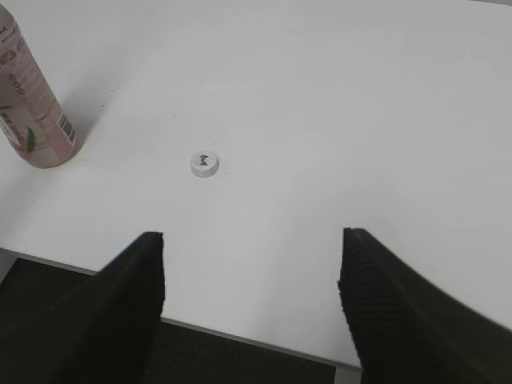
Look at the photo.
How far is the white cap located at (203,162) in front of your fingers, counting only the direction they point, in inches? 11.5 in.
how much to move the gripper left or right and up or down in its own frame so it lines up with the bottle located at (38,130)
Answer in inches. 8.0 in left, 1.7 in down.
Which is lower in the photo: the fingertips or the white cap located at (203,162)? The fingertips.
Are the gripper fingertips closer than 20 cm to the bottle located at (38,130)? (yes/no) No.
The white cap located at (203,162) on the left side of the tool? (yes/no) Yes.
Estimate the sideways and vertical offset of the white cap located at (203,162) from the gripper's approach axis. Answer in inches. 1.9 in left, 3.4 in down.
